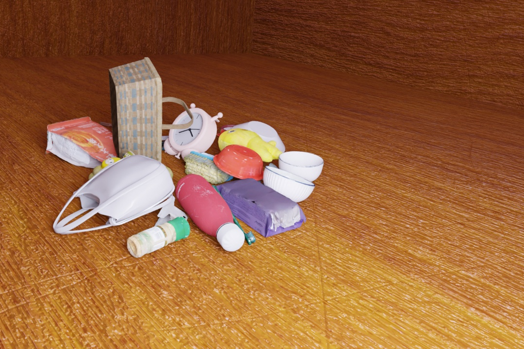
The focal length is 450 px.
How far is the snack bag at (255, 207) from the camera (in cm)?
92.8
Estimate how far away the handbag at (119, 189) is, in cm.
86.3
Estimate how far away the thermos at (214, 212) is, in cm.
85.2
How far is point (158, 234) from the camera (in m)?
0.762
